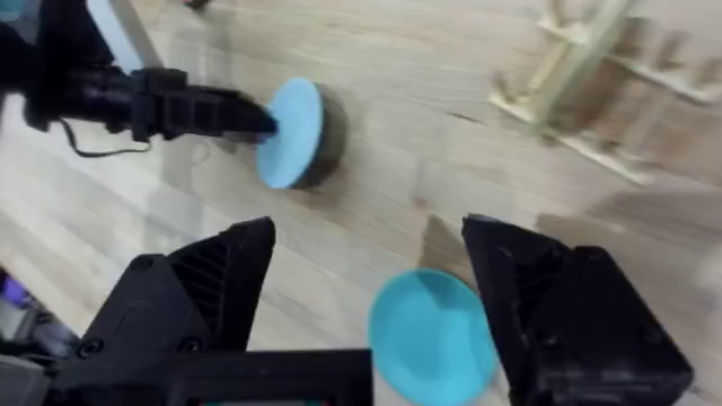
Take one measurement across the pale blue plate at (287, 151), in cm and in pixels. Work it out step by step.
Physical size ≈ 11.1 cm
Edge pixels: (278, 187), (304, 79)
Apparent size = sqrt((304 - 278)^2 + (187 - 79)^2) = 111 px
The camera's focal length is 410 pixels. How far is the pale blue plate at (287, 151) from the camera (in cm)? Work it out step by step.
Depth = focal length * physical size / apparent size = 410 * 11.1 / 111 = 41.0 cm
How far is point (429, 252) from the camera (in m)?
0.37
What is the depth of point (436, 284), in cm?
36.0
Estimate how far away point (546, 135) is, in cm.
33.0
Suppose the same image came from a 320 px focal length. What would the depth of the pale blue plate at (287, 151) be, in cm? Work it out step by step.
Depth = focal length * physical size / apparent size = 320 * 11.1 / 111 = 32.0 cm
